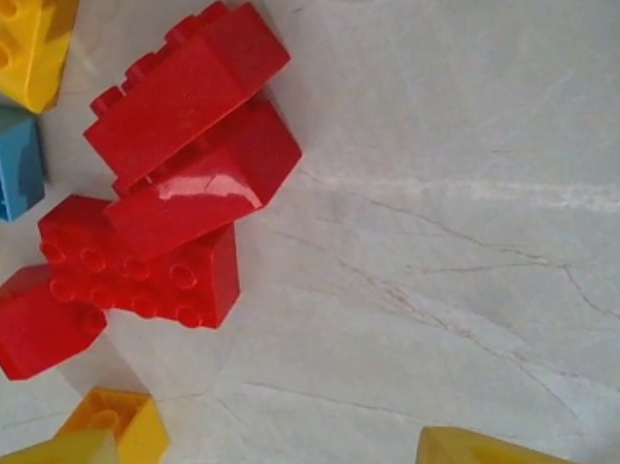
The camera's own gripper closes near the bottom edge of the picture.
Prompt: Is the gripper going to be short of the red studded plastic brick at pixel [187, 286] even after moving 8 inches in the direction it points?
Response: no

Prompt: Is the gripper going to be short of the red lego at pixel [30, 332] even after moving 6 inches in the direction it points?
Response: no

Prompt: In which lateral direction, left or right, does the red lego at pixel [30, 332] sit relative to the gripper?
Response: Left, as far as I can tell.

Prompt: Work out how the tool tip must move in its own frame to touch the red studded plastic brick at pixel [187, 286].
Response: Shift 0.9 inches left, 1.3 inches down and 3.9 inches forward.

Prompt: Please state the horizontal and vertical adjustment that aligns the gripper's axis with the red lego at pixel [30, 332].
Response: To center the red lego at pixel [30, 332] on the tool axis, the gripper moves 3.3 inches left and 2.7 inches down.

